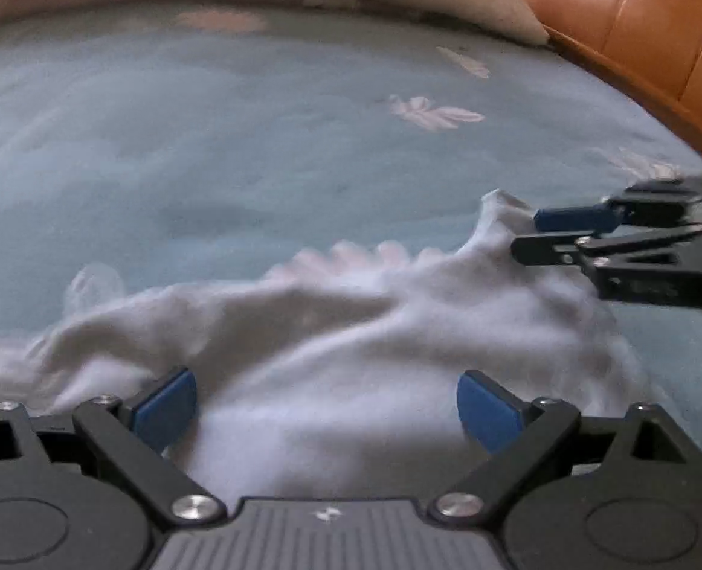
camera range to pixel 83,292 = 19 cm
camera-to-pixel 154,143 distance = 30 cm
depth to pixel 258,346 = 15 cm
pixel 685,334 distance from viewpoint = 27 cm
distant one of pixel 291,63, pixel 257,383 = Pixel 291,63
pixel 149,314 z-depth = 14 cm
